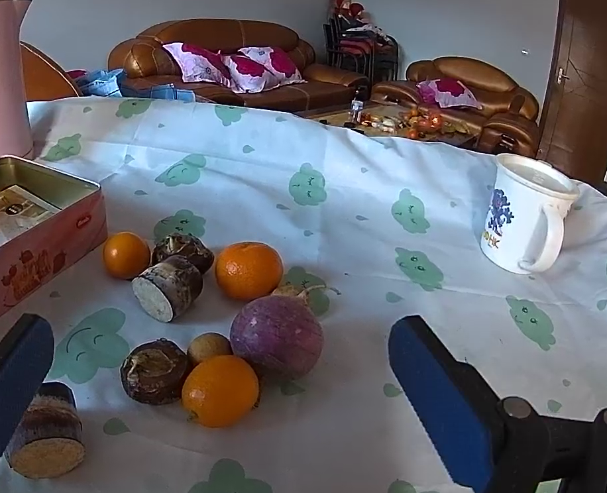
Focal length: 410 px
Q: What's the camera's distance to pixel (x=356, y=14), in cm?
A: Around 388cm
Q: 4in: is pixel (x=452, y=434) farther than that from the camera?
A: Nope
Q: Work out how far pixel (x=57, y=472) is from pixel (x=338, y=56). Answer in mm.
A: Around 4309mm
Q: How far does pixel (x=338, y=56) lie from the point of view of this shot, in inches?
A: Around 153in
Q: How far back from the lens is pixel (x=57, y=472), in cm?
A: Around 15cm
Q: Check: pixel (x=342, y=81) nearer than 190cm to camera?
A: Nope
